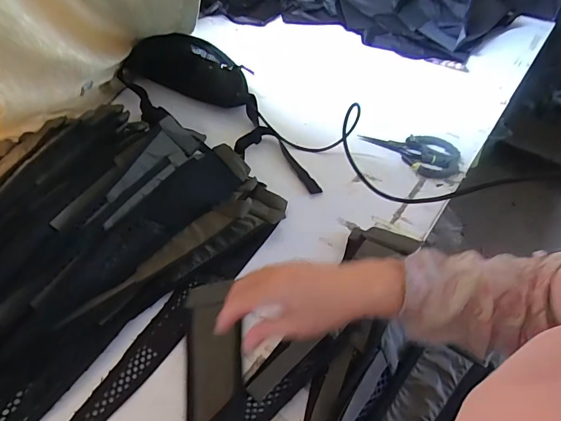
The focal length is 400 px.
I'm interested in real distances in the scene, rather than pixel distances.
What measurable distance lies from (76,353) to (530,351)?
0.457m

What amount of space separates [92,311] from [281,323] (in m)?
0.260

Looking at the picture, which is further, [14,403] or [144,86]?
[144,86]

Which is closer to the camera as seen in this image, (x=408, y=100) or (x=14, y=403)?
(x=14, y=403)

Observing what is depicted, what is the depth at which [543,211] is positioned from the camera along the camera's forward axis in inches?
65.99

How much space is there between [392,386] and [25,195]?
0.532 metres

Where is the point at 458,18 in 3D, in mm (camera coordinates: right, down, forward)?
(455, -492, 1022)

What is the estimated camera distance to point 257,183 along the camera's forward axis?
2.157 feet

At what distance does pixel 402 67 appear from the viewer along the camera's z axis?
103.6 cm

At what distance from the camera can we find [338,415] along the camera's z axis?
44.7cm

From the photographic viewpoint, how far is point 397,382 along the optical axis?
0.484 m

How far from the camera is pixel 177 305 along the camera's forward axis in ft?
1.714

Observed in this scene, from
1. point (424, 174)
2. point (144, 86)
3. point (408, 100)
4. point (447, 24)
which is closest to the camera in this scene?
point (424, 174)

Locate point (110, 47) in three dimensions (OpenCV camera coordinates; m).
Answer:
(-0.311, -0.298, 0.731)

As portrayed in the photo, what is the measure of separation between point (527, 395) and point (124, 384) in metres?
0.401

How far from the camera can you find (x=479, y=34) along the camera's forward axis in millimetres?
1032

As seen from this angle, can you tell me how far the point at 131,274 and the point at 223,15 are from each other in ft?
2.601

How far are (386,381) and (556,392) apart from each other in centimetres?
26.4

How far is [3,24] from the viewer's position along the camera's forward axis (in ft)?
1.538

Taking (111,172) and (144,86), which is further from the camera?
(144,86)

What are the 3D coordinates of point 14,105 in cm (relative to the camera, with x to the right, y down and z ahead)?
(-39.6, -15.6, 59.5)

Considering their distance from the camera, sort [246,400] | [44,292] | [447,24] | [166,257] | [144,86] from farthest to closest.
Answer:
1. [447,24]
2. [144,86]
3. [166,257]
4. [44,292]
5. [246,400]

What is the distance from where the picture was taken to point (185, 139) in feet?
2.106
